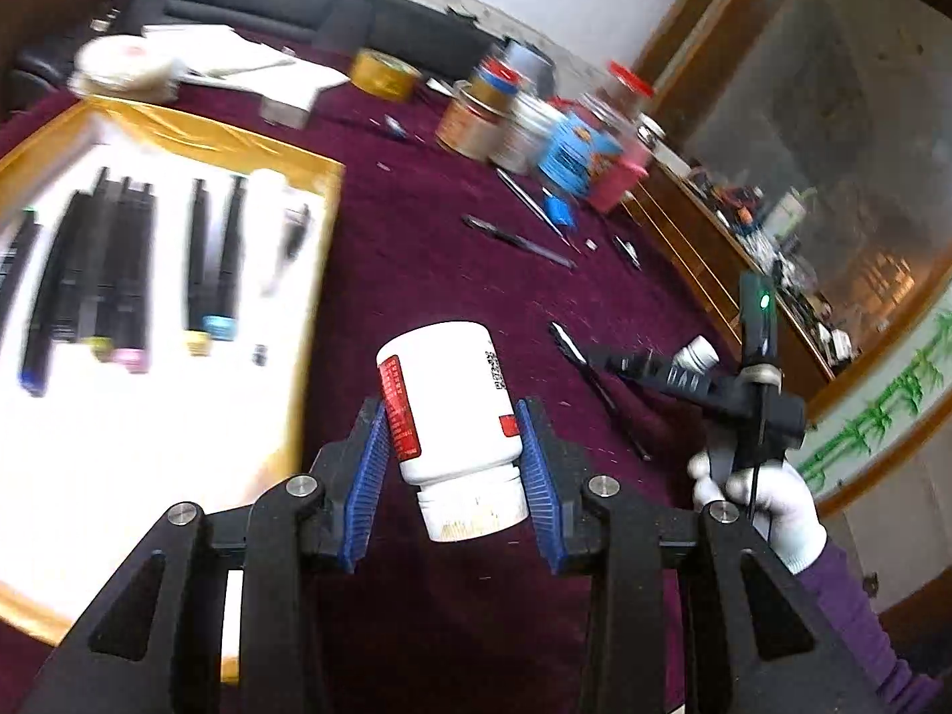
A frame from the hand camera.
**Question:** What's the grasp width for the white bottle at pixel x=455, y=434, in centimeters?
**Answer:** The white bottle at pixel x=455, y=434: about 3.3 centimeters.

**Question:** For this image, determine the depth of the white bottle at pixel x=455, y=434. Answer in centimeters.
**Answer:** Somewhere near 10.1 centimeters.

